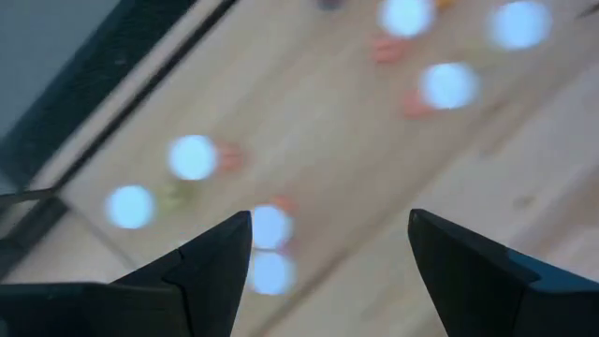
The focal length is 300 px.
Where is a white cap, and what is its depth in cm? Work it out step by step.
Location: (194, 153)
Endpoints: (168, 157), (217, 157)
Apparent span = 217 - 168 = 49 px
Real span: about 2.8 cm
Depth = focal length * real span / apparent span = 300 * 2.8 / 49 = 17.1 cm
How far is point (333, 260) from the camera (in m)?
0.286
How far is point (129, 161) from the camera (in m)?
0.243
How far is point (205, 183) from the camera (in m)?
0.241
